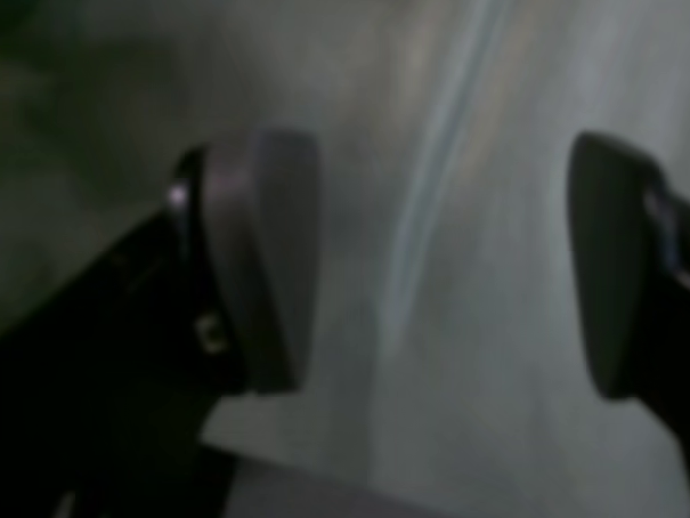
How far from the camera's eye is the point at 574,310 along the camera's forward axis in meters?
0.19

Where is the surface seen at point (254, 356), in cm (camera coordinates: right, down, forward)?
(-1.2, 1.4, 9.2)

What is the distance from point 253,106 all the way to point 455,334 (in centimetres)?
9.2

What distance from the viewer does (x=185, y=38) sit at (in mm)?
191

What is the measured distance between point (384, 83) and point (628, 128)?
0.252 ft

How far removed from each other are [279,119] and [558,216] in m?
0.09

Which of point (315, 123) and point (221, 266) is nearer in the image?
point (221, 266)

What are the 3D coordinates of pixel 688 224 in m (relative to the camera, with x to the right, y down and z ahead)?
(0.046, -0.004, 0.077)

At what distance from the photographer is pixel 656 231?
75 mm

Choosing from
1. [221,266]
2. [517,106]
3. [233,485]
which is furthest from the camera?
[233,485]

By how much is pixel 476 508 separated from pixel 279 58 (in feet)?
0.49

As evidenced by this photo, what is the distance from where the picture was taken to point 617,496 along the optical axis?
191 mm

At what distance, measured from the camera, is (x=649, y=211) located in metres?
0.08

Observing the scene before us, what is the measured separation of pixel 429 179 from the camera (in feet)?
0.62

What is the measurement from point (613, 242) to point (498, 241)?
4.04 inches

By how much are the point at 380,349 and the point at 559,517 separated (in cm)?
7.8

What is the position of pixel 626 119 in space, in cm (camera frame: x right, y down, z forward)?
(8.8, -4.3, 18.2)

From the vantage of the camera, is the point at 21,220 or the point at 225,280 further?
the point at 21,220

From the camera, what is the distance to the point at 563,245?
186 mm

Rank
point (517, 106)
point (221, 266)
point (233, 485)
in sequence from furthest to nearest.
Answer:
1. point (233, 485)
2. point (517, 106)
3. point (221, 266)

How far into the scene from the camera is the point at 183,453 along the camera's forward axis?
9.0 cm

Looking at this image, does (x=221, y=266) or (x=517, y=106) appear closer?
(x=221, y=266)

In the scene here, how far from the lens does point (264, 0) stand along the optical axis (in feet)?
0.62
